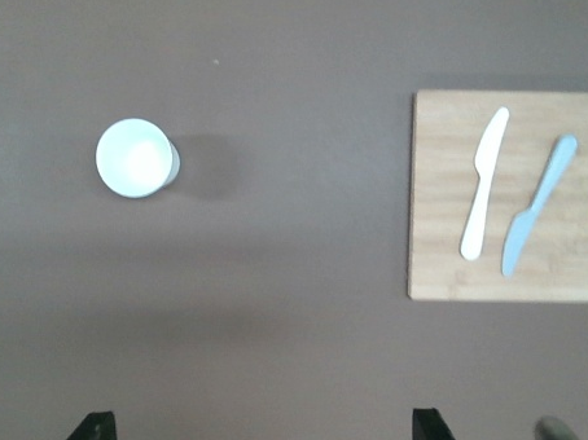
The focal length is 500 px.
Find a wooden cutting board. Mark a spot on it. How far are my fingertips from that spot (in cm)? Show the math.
Where the fingertips would meet: at (264, 417), depth ≈ 16.4 cm
Wooden cutting board: at (574, 259), depth ≈ 57.9 cm
Ahead = object depth − fingertip depth = 57.9 − 16.4 = 41.5 cm
Right of the fingertips ≈ 33.3 cm
Down from the fingertips ≈ -3.1 cm
Straight-line distance = √(ahead² + right² + down²) = √(41.5² + 33.3² + (-3.1)²) = 53.3 cm
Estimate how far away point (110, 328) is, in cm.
59.9
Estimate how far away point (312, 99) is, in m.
0.575
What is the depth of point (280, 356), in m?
0.601
